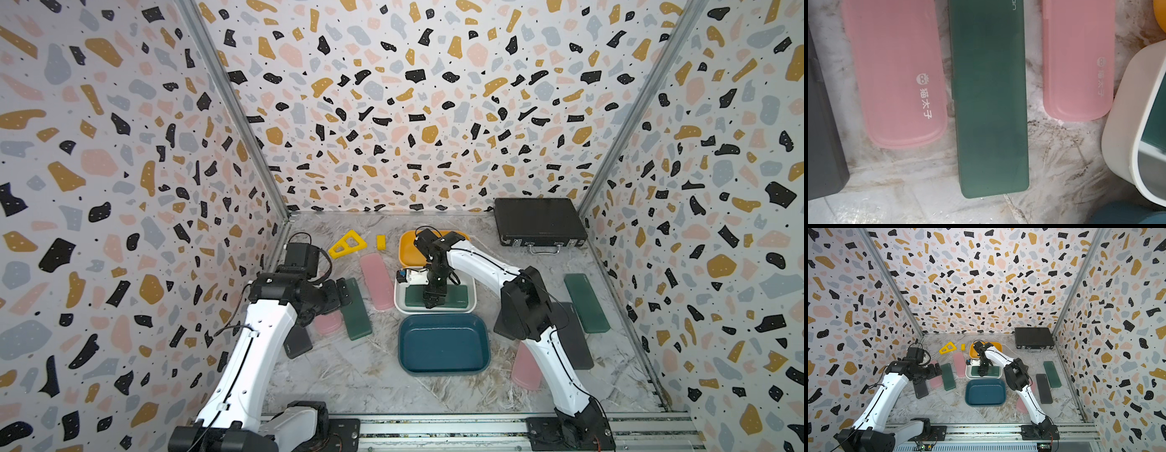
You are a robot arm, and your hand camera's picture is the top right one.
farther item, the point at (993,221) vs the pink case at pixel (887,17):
The point at (993,221).
